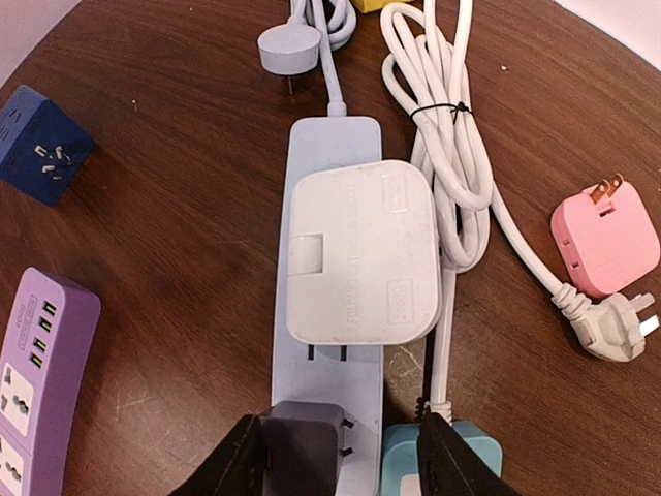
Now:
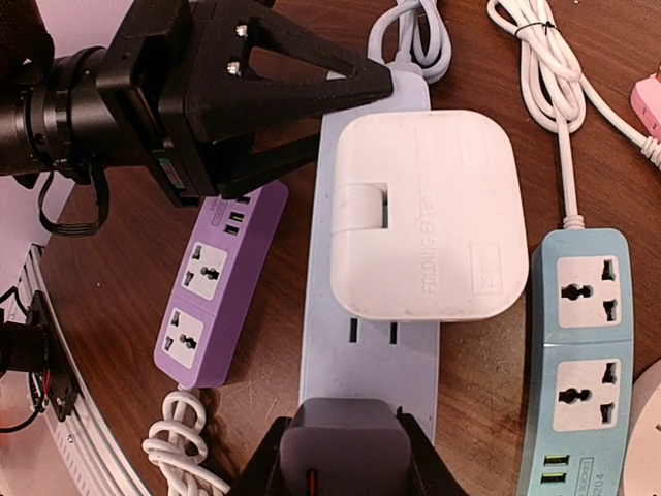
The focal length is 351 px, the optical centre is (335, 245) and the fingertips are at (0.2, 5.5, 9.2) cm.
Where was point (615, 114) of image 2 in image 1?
[527, 245]
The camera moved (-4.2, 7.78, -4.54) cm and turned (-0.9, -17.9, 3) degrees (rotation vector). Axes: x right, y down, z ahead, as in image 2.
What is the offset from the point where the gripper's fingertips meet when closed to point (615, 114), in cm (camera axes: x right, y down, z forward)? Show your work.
In image 1: (527, 245)
Lens distortion: too large to triangulate
Depth ≈ 16.7 cm
Right of the camera ≈ 18.3 cm
Down from the camera ≈ -8.6 cm
From the fingertips = (right, down, depth) − fingertips = (18.3, -8.6, 16.7) − (0.2, 5.5, 9.2) = (18.1, -14.1, 7.5) cm
Between the fingers? no
